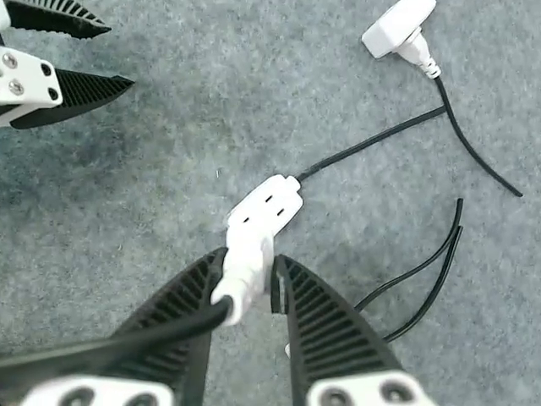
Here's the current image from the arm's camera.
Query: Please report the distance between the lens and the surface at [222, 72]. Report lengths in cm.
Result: 25.9cm
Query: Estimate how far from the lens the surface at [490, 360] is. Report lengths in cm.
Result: 31.4cm
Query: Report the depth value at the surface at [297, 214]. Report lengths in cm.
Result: 27.2cm
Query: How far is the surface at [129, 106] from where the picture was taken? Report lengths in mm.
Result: 245mm
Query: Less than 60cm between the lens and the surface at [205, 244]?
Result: Yes
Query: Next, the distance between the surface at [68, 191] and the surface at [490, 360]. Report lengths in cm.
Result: 34.2cm
